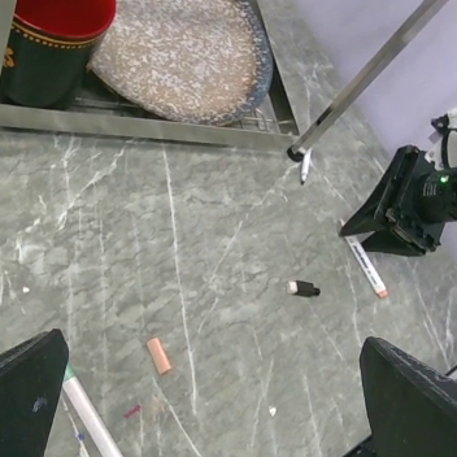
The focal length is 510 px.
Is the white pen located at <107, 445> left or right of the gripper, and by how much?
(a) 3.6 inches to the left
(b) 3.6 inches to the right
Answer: (a) 3.6 inches to the left
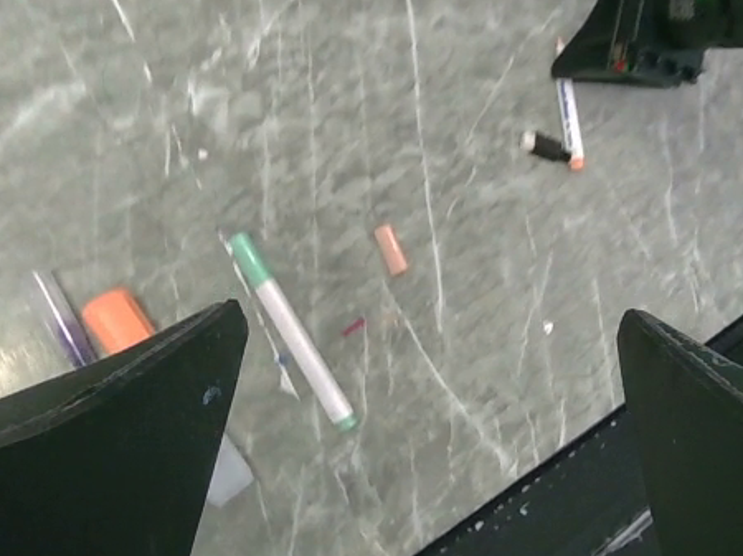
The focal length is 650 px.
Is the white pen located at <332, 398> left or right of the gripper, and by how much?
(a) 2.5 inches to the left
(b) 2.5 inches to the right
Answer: (a) 2.5 inches to the left
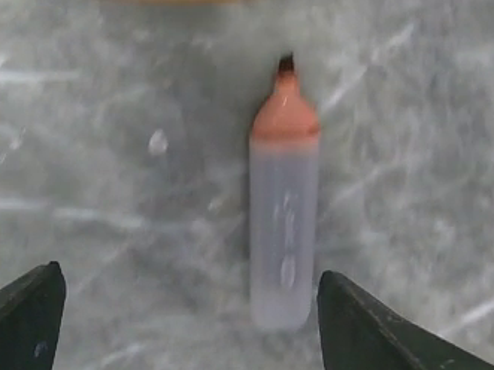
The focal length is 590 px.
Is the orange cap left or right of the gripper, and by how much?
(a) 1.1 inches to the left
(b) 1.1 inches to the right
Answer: (b) 1.1 inches to the right
